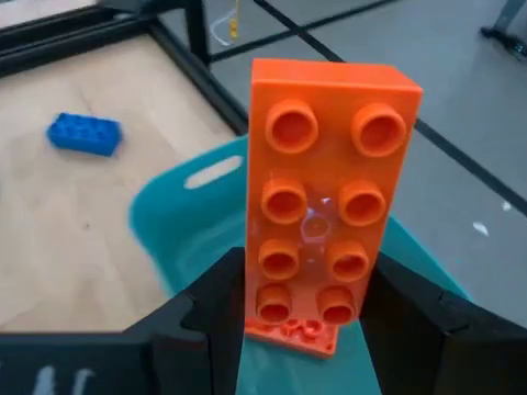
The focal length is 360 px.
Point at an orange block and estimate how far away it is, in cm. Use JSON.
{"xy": [328, 237], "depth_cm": 8.1}
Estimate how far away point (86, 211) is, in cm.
31.3
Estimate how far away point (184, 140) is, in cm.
36.4
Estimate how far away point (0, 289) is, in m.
0.27
